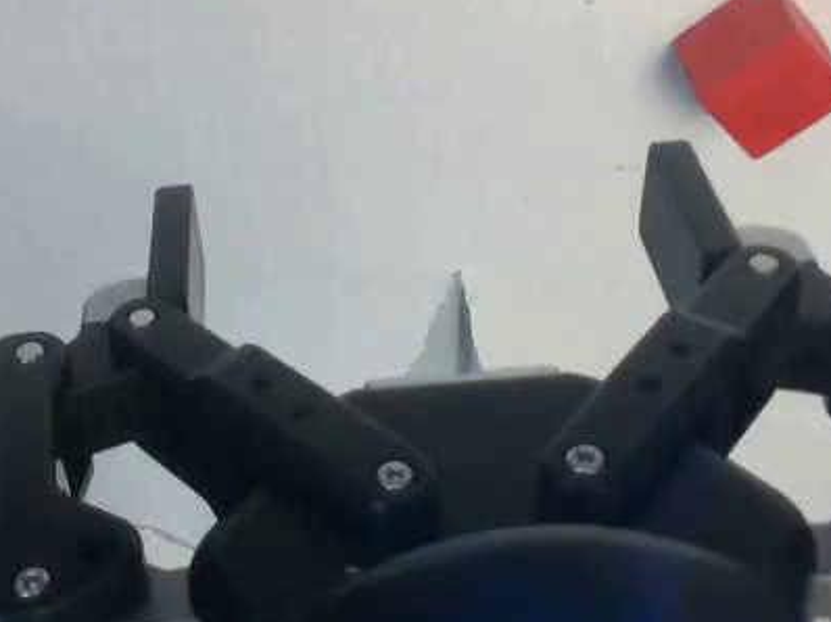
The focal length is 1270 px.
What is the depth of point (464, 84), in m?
0.612
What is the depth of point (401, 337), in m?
0.736
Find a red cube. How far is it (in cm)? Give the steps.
Location: (758, 65)
Edge pixels: (719, 7), (800, 129)
Size in the image = sqrt((800 - 719)**2 + (129 - 7)**2) = 146 px
Actual size ~ 6.6 cm
Depth = focal length * actual size / size in the image = 1270 * 6.6 / 146 = 57.4 cm
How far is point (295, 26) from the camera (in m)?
0.590
